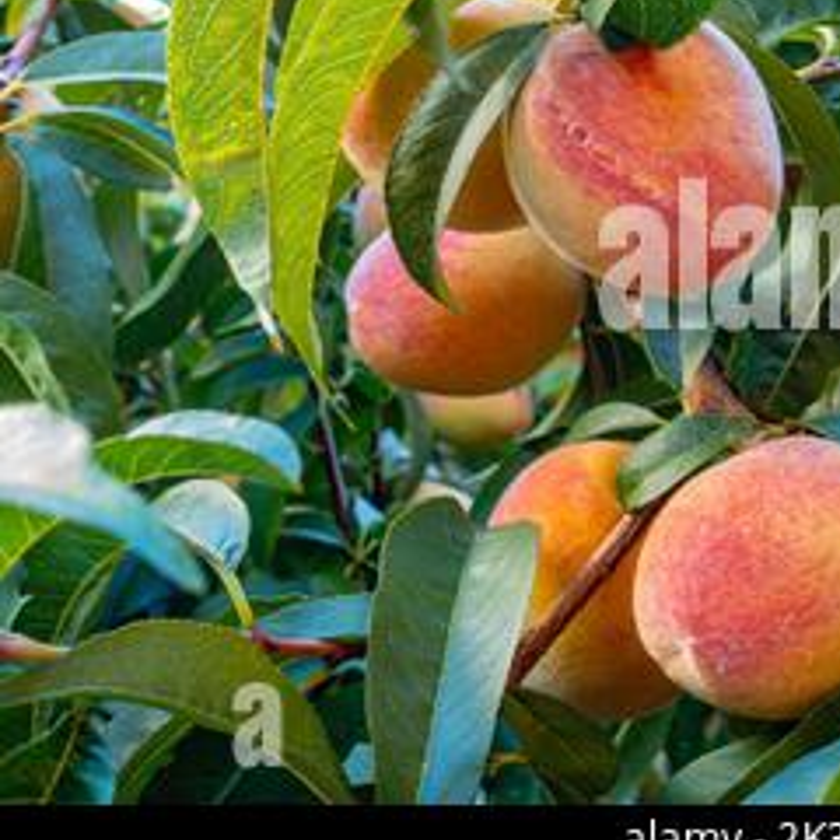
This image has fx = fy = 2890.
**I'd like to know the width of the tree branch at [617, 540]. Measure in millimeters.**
Best guess: 6 millimeters.

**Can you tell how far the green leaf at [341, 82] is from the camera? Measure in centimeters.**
I'd say 63.7 centimeters.

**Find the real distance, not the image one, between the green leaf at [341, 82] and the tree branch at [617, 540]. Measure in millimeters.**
My estimate is 134 millimeters.

